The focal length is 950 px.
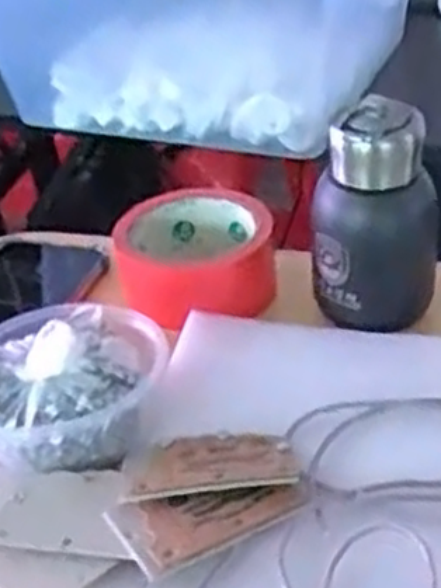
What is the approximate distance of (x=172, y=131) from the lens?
739 mm

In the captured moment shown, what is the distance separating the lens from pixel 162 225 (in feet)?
2.127

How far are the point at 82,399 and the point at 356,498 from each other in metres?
0.144

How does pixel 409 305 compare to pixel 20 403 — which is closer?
pixel 20 403

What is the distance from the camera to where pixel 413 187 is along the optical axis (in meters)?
0.539

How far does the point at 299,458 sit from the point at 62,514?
4.66 inches

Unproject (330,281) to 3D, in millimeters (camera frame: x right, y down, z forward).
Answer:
(65, -7, 559)

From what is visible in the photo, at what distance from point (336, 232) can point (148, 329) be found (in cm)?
12.2

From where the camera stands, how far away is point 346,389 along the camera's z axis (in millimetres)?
531

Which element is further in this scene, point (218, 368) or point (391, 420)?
point (218, 368)

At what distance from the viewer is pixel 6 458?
1.592 feet

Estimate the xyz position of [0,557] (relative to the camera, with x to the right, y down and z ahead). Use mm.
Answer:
(-100, 120, 436)

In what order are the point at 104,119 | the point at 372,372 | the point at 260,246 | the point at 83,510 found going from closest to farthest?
the point at 83,510 → the point at 372,372 → the point at 260,246 → the point at 104,119

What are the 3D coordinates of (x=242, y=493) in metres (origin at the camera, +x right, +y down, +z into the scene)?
(0.010, 0.096, 0.452)

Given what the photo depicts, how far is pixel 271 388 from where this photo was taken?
21.23 inches

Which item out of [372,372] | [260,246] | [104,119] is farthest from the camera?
[104,119]

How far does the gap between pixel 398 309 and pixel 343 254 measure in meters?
0.047

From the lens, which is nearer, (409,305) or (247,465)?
(247,465)

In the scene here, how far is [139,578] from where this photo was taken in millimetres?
420

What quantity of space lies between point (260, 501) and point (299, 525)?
0.024 m

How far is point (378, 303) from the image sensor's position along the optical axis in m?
0.556

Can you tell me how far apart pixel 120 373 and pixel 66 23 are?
45.5 cm

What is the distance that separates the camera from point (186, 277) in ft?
1.983
